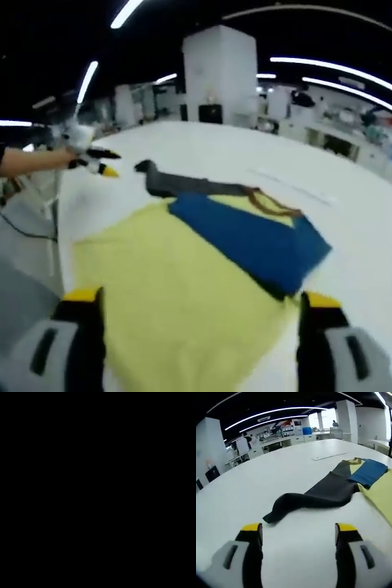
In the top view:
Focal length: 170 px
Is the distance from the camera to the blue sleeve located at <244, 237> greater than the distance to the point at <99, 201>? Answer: Nope
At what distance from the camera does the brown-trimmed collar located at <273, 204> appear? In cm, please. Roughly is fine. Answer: 36 cm
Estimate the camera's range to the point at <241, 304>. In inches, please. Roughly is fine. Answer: 7 in
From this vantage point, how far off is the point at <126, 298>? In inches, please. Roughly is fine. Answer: 8 in
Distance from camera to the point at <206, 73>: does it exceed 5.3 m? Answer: Nope
